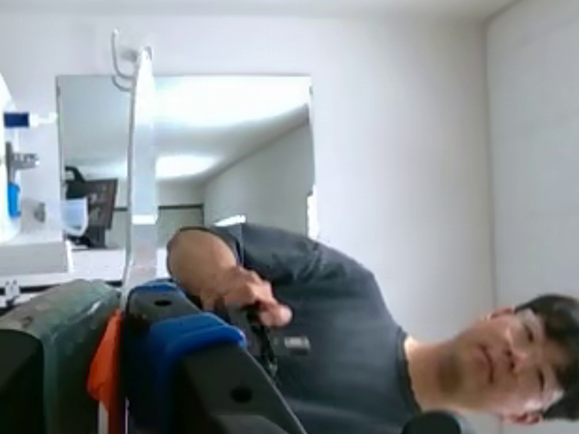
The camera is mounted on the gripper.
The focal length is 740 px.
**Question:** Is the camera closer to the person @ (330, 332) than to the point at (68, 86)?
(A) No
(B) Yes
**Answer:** B

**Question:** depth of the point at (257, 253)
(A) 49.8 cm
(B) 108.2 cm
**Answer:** B

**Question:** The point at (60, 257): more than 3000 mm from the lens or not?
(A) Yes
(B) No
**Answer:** B

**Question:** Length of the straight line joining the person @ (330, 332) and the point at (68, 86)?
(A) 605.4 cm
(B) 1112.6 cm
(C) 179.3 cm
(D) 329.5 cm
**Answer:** C

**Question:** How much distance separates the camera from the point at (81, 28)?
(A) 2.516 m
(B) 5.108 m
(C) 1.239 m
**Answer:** A

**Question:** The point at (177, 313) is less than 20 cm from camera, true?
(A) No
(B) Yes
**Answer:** B

